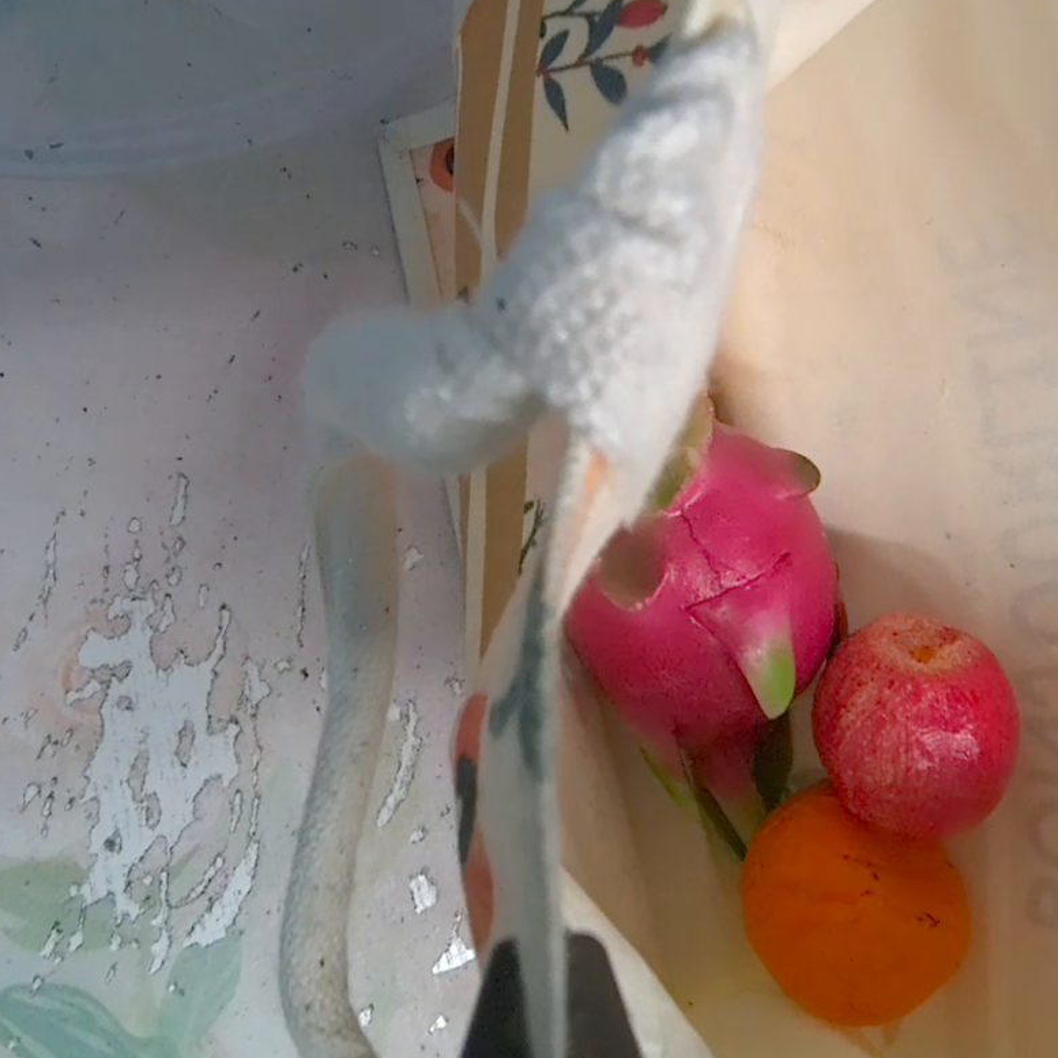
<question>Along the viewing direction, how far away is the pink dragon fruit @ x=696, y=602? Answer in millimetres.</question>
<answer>245mm</answer>
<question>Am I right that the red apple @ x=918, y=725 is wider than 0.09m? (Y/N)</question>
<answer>N</answer>
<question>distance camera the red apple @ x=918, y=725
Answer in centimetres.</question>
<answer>24.0cm</answer>
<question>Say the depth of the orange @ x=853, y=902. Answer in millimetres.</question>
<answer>234mm</answer>
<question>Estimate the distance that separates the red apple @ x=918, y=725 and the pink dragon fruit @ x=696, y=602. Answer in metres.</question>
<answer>0.065m</answer>
